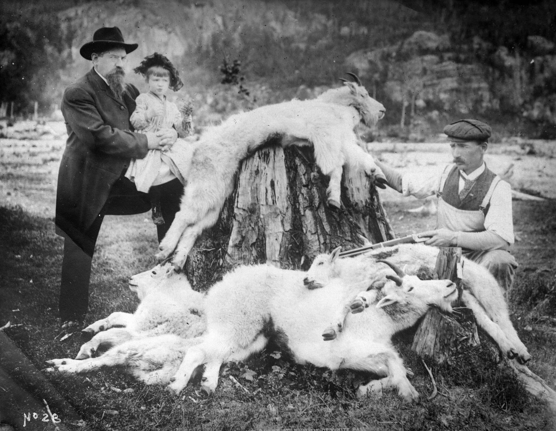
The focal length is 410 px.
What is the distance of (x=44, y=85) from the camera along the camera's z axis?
4.10 meters

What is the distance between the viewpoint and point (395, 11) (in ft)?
14.0

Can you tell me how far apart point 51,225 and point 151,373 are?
184cm

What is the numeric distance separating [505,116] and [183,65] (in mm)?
3307

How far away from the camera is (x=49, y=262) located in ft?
13.6

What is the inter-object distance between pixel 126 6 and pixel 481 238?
4.13 m

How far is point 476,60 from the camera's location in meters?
4.27

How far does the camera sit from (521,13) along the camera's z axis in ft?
14.3

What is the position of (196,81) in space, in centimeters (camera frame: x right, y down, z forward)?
(-80, -132, 407)

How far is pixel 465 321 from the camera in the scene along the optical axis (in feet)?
12.0

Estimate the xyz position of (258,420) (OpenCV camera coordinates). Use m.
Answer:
(-0.17, 1.77, 3.55)

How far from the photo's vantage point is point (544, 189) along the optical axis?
4328 millimetres

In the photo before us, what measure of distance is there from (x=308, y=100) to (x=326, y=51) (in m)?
0.54

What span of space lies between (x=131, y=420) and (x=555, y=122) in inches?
198

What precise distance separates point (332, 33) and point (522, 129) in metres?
2.21

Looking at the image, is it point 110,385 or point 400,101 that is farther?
point 400,101

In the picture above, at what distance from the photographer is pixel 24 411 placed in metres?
3.76

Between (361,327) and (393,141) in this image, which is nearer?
(361,327)

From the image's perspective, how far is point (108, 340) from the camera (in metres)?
3.66

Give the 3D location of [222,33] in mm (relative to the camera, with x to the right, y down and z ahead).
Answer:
(-555, -1823, 4137)
